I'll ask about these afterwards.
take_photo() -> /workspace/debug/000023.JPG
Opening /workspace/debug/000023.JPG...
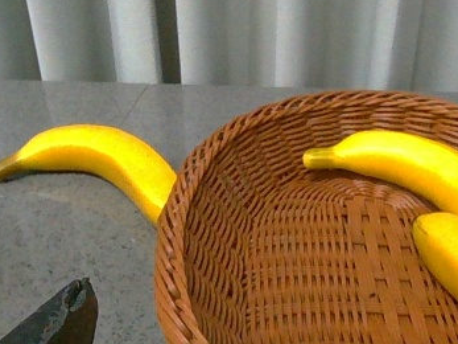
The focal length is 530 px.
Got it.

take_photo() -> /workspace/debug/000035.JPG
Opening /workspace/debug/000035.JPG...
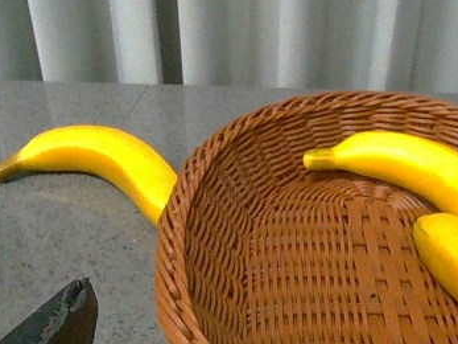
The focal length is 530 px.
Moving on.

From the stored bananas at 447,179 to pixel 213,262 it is 17.3 cm.
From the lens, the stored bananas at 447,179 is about 35.2 cm away.
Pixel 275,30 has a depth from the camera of 62.2 cm.
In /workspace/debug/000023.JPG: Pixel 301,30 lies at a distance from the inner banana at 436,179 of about 30.9 cm.
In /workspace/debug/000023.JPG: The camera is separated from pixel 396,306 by 29.5 cm.
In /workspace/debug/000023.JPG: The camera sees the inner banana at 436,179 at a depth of 35.9 cm.
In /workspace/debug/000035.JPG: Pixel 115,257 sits 35.6 cm from the camera.
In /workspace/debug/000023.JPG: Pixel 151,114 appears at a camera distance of 56.0 cm.
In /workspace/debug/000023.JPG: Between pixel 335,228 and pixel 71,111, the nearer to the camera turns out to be pixel 335,228.
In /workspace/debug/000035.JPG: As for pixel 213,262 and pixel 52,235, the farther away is pixel 52,235.
